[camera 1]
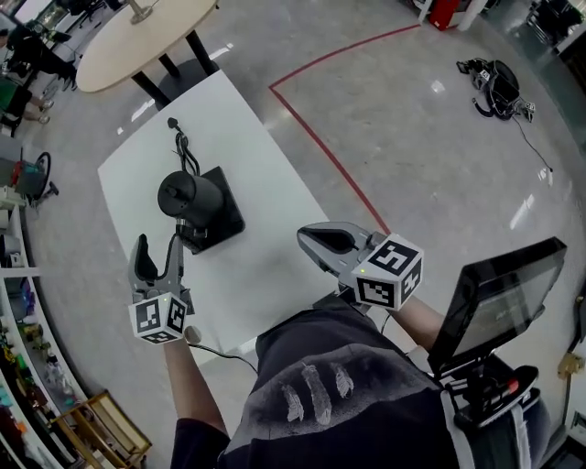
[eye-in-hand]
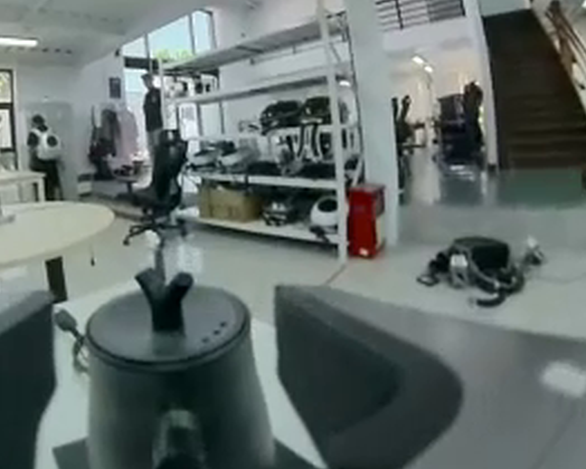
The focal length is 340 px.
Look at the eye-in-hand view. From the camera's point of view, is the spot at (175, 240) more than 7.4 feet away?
yes
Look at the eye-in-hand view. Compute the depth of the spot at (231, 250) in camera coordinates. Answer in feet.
The camera is 9.8 feet from the spot at (231, 250).
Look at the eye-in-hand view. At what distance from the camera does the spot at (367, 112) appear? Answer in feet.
9.1 feet or so.
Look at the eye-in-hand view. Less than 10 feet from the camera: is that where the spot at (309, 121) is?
yes
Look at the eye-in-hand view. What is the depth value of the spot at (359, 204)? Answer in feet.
Somewhere near 8.7 feet.
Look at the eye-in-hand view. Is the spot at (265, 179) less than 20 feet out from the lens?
yes
